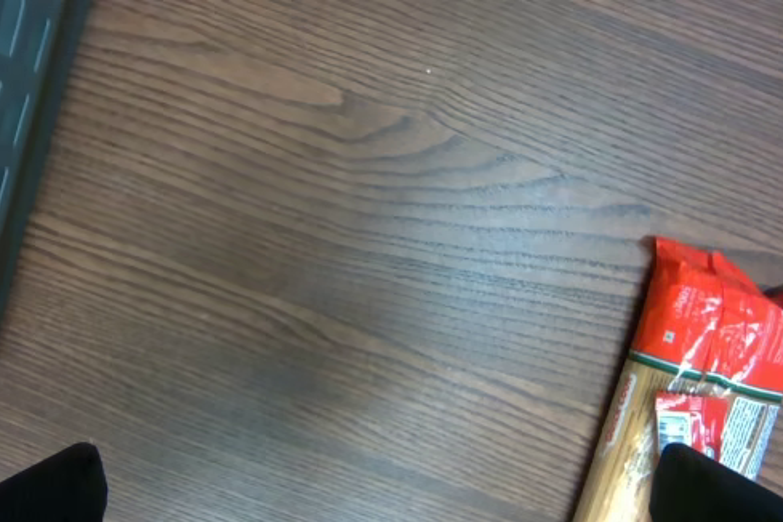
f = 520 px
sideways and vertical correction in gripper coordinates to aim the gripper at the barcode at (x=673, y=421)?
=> It's 0.16 m to the right and 0.11 m down.
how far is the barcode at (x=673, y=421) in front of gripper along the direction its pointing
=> 0.14 m ahead.
